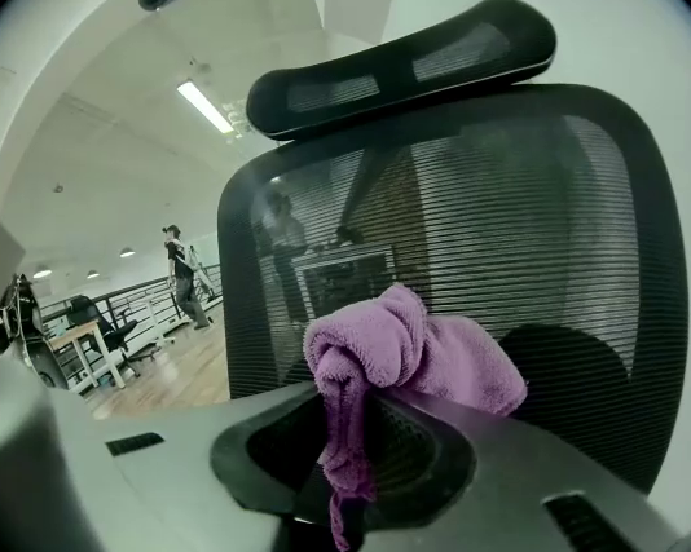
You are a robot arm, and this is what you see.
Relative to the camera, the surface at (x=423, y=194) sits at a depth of 146 mm.
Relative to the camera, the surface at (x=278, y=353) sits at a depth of 168 mm.
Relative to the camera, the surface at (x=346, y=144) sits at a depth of 188 mm.
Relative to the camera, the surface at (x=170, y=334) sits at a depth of 2772 mm.
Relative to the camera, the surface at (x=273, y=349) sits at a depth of 171 mm.
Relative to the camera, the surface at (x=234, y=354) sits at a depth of 186 mm.
